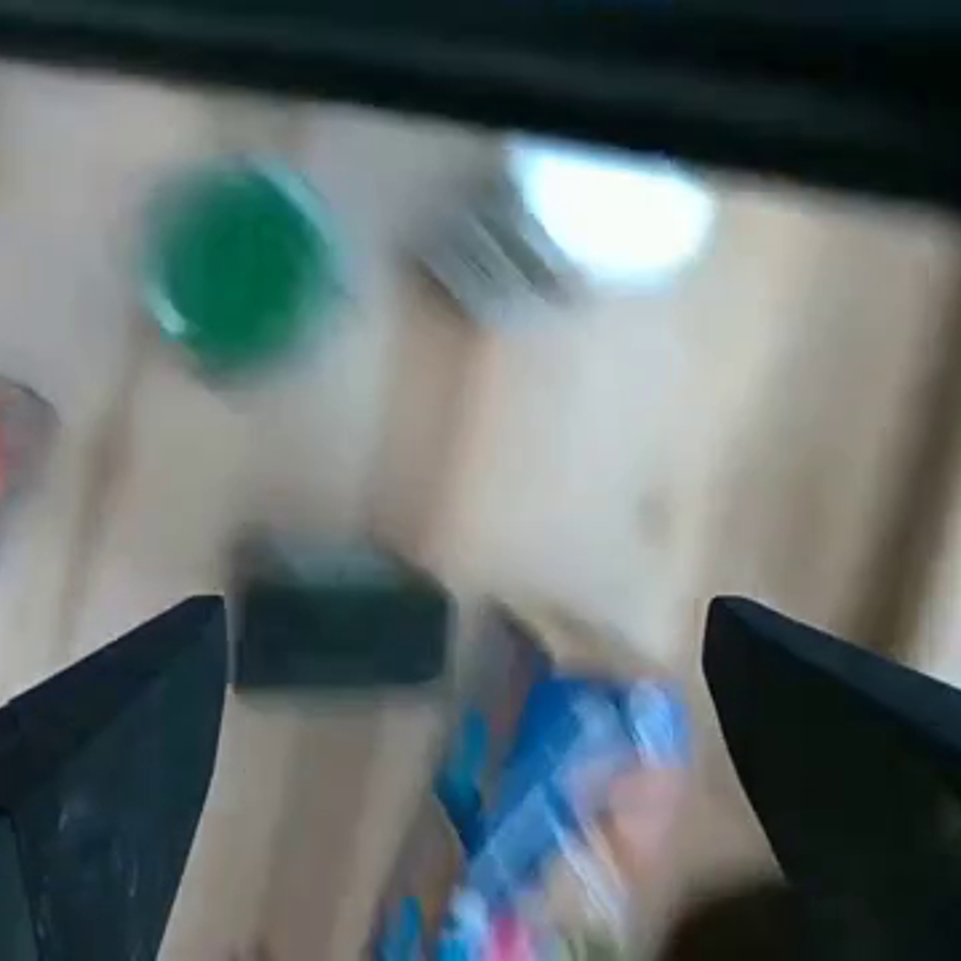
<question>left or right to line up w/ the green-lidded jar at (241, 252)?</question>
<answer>left</answer>
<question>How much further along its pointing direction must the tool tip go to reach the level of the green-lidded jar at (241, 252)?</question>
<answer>Approx. 9.2 cm.</answer>
